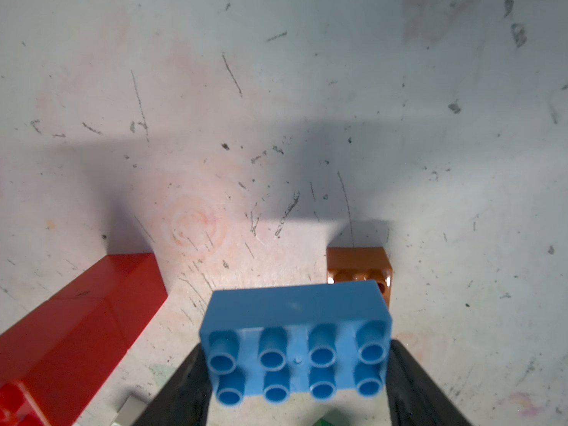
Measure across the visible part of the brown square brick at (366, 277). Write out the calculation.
Physical size ≈ 3.2 cm
Opposite edges: (327, 277), (392, 277)
Apparent size = 392 - 327 = 65 px
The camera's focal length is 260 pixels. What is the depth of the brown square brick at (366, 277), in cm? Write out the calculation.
Distance = focal length * physical size / apparent size = 260 * 3.2 / 65 = 12.8 cm
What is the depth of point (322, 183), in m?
0.134
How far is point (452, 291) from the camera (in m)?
0.150
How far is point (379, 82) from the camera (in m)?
0.116
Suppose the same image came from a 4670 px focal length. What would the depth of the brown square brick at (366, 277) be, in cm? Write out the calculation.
Distance = focal length * physical size / apparent size = 4670 * 3.2 / 65 = 229.9 cm
